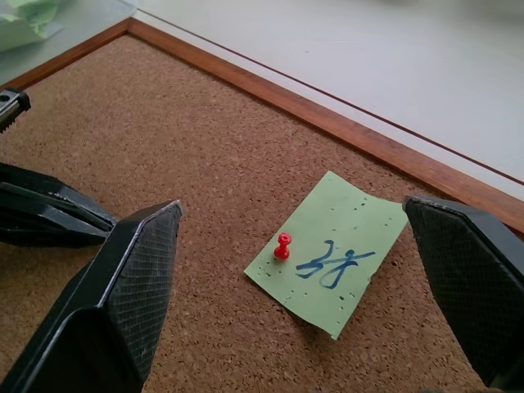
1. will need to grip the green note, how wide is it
about 48 millimetres
